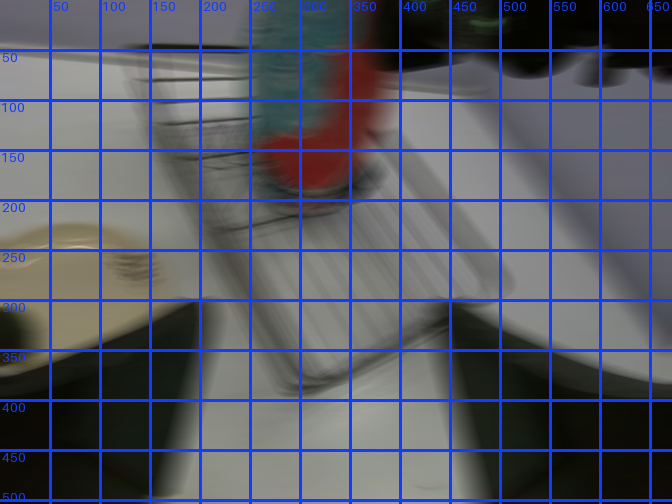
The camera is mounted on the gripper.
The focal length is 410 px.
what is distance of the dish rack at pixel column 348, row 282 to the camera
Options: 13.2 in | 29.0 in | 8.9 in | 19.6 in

19.6 in

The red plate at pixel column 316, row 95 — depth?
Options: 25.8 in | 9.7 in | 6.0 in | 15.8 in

15.8 in

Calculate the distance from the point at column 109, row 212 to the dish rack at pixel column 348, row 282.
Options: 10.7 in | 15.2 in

10.7 in

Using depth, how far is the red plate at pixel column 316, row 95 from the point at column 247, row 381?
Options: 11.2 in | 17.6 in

11.2 in

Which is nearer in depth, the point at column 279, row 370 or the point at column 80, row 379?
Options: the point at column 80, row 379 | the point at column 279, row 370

the point at column 80, row 379

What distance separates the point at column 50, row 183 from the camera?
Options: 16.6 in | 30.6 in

16.6 in

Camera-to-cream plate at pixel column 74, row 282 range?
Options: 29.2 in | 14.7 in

14.7 in

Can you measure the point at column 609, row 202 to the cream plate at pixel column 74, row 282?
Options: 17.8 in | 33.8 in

33.8 in

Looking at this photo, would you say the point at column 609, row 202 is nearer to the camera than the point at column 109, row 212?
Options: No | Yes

No

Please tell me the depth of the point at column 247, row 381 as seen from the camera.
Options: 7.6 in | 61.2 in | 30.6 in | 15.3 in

15.3 in

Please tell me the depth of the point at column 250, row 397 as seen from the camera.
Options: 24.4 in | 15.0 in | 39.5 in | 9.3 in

15.0 in

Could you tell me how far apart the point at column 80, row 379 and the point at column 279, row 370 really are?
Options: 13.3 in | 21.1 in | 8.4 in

13.3 in

